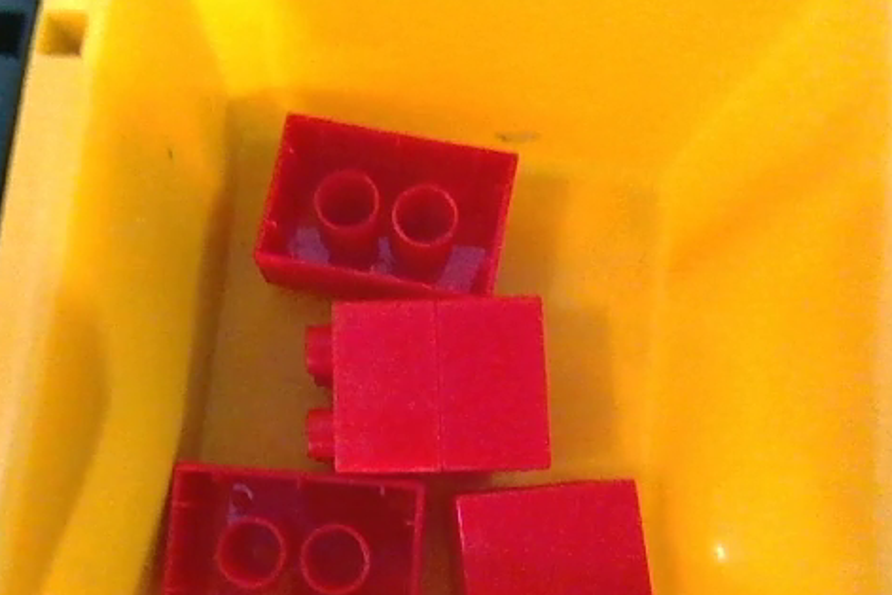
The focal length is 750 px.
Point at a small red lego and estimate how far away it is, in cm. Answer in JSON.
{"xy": [277, 554], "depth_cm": 14.0}
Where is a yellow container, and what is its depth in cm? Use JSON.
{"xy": [714, 93], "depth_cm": 13.1}
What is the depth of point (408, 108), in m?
0.152
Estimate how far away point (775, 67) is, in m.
0.117
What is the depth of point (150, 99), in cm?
11.7
